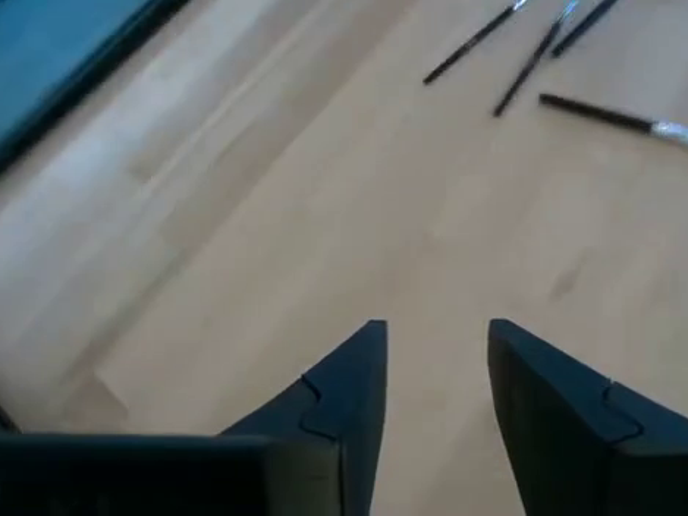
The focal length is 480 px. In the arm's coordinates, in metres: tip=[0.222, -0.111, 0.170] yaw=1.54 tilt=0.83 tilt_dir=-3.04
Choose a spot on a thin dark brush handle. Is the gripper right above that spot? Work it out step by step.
Thin dark brush handle: at (572, 34)
Spot straight below the gripper: (442, 434)
Offset right in the picture ≈ 0.121 m
Offset up in the picture ≈ 0.298 m
Picture right, in the arm's axes = (cos(yaw), sin(yaw)) = (cos(1.54), sin(1.54)) = (0.031, 1.000)
Picture up, in the arm's axes = (-sin(yaw), cos(yaw)) = (-1.000, 0.031)
Move = offset right × picture right + offset up × picture up = 0.121 × (0.031, 1.000) + 0.298 × (-1.000, 0.031) = (-0.294, 0.130) m
Goal = tip + move = (0.222, -0.111) + (-0.294, 0.130) = (-0.072, 0.019) m
Distance to move = √((-0.294)² + 0.130²) = 0.321 m
Lined up (within 0.02 m)? 0.321 ≥ 0.02, so no
